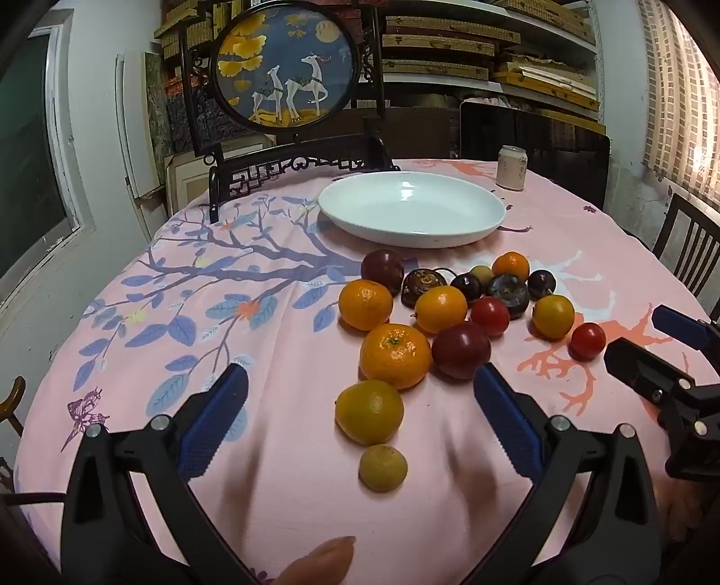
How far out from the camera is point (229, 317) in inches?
9.13

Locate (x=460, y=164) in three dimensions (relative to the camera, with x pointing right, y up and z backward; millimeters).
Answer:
(270, 328, -663)

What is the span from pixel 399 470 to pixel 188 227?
486 millimetres

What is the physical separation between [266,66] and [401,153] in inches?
35.66

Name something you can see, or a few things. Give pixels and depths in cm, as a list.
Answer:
- yellow-orange fruit (369,411): 12.9 cm
- empty white oval plate (412,207): 39.8 cm
- drink can (512,167): 46.9 cm

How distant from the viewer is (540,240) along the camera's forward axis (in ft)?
1.040

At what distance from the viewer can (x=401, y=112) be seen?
42.23 inches

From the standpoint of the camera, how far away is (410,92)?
1104 millimetres

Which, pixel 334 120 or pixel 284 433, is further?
pixel 334 120

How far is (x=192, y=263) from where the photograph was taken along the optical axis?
0.319m

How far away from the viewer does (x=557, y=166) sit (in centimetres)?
106.1

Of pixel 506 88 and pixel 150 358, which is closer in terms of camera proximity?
pixel 150 358

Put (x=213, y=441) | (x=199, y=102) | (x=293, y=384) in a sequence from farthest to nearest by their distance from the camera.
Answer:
1. (x=199, y=102)
2. (x=293, y=384)
3. (x=213, y=441)

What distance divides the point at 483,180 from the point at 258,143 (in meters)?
1.034

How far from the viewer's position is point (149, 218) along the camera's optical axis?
3.641 ft

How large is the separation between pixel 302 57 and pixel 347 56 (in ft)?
0.319

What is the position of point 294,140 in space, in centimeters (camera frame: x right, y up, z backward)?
(-13.2, 28.9, -48.8)

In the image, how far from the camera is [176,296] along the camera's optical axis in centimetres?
26.1
